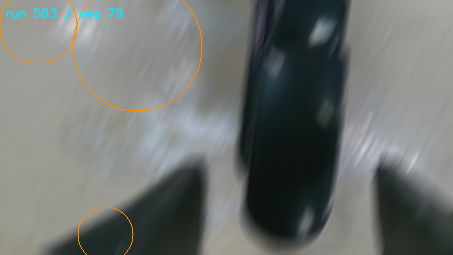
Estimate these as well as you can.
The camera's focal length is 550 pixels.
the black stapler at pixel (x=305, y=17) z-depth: 16.2 cm
